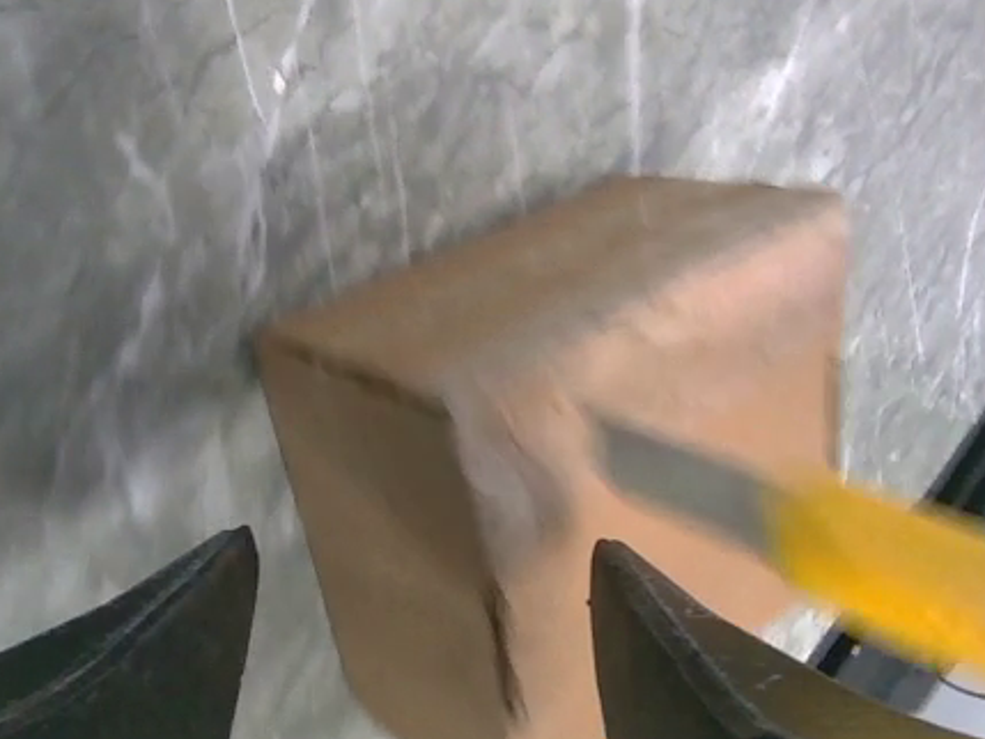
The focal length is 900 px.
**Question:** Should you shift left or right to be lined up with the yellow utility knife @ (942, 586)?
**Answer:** right

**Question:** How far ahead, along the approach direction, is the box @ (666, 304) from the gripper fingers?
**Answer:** about 4.0 centimeters

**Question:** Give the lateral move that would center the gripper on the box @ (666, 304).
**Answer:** 4.3 centimeters right

